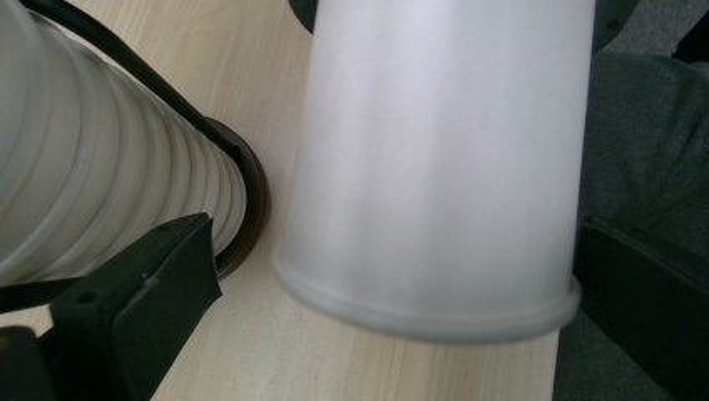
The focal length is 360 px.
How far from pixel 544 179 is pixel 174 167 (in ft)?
0.416

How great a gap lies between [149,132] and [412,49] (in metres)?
0.101

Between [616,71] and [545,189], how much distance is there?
31.2 centimetres

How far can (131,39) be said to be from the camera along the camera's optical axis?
0.807 ft

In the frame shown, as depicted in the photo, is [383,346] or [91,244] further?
[383,346]

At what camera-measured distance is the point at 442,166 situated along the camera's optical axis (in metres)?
0.067

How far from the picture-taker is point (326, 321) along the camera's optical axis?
0.673ft

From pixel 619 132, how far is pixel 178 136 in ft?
1.057

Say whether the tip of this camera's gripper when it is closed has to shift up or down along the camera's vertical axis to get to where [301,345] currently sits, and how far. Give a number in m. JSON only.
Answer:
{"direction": "down", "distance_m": 0.074}

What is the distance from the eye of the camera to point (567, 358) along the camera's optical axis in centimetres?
26.4

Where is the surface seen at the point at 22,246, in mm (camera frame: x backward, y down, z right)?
(-89, 11, -82)

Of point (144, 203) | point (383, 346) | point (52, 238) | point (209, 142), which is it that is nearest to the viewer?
point (52, 238)

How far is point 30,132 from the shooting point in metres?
0.083

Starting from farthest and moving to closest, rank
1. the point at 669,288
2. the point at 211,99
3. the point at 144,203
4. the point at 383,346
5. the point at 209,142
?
1. the point at 211,99
2. the point at 383,346
3. the point at 209,142
4. the point at 144,203
5. the point at 669,288

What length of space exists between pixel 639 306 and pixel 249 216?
17.8 centimetres

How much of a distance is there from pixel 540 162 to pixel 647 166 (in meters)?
0.289

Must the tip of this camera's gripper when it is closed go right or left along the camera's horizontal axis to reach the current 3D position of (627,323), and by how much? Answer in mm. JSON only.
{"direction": "right", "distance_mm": 44}

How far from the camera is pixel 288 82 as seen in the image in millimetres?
234

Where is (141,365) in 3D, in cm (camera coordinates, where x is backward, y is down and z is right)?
(-6.1, 2.8, -3.6)

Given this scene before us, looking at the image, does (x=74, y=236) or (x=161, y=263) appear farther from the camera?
(x=74, y=236)

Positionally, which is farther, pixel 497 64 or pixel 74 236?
pixel 74 236

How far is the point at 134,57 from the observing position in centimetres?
11.9

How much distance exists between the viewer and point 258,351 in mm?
204

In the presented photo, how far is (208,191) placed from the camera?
0.166m

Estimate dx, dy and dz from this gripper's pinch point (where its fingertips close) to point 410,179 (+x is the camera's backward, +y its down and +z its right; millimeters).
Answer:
(46, -11, 1)

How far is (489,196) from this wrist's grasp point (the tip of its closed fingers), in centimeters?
4.9

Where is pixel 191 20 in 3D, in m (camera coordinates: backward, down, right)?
(-0.246, -0.123, -0.112)
